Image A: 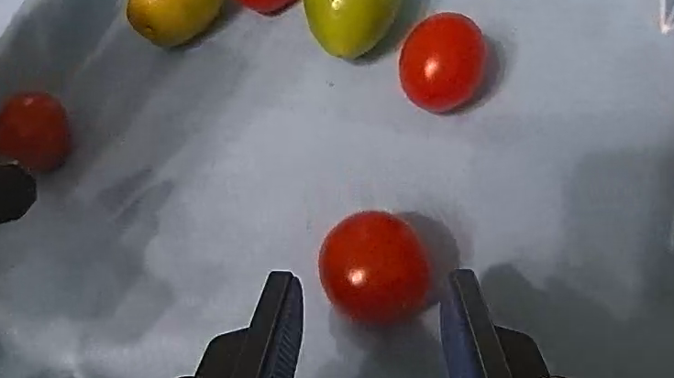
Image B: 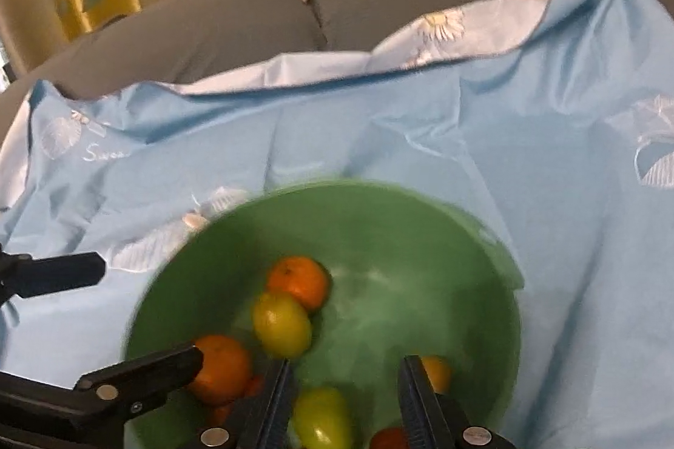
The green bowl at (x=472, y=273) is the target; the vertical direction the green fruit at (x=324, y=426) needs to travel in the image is up.
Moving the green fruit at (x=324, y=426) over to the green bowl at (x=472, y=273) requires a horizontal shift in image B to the right.
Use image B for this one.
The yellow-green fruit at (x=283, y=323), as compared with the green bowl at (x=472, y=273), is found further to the left in the image.
